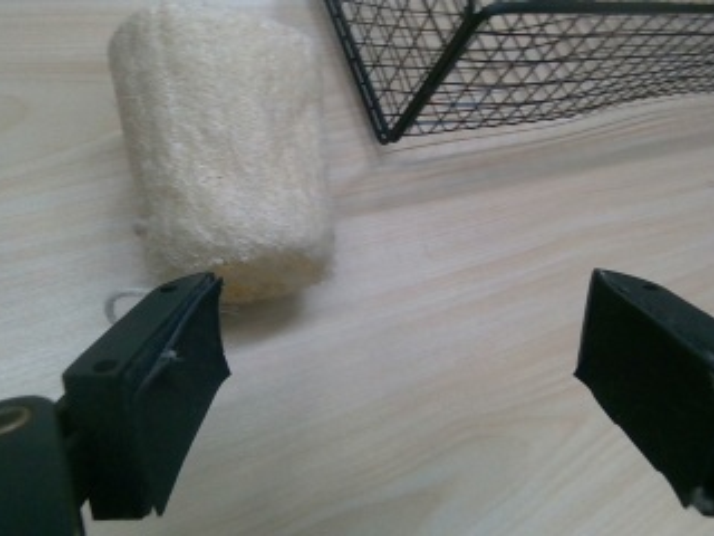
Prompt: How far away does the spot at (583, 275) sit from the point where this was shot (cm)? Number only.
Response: 23.3

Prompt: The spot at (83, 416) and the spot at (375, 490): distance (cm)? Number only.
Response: 12.7

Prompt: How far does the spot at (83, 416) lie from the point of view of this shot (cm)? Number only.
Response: 6.5

